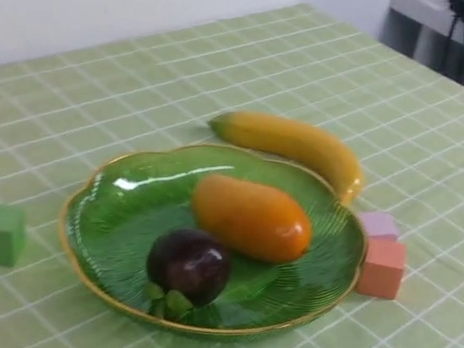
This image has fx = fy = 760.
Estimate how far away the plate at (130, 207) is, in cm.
62.6
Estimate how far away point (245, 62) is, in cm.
100.0
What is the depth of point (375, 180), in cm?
83.7
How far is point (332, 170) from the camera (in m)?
0.759
